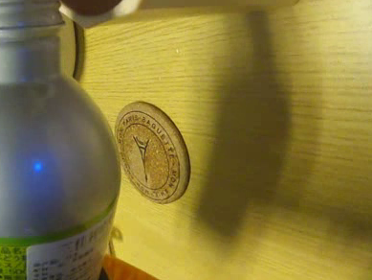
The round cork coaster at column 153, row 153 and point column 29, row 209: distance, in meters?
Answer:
Approx. 0.191 m.
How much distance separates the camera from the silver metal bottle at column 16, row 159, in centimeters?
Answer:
Approx. 6.5 cm.
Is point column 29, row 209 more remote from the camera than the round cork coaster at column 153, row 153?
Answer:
No.
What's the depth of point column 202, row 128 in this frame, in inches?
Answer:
Approx. 8.5 in.
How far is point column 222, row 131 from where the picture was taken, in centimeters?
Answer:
Approx. 20.6 cm.
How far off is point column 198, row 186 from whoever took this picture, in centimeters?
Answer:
Approx. 23.7 cm.
